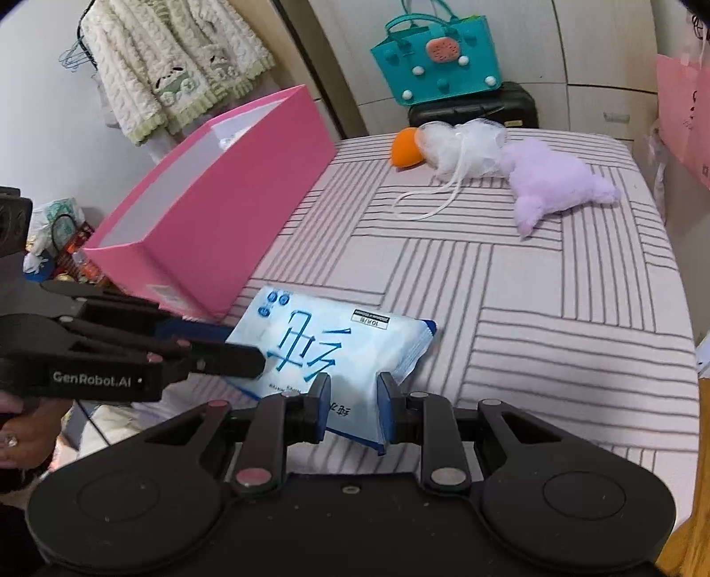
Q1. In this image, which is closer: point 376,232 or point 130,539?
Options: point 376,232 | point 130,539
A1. point 130,539

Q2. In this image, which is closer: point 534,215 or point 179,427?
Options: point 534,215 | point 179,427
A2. point 179,427

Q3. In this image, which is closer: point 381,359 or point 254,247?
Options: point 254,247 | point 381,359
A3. point 381,359

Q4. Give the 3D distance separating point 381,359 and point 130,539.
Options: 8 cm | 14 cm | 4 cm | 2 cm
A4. 14 cm

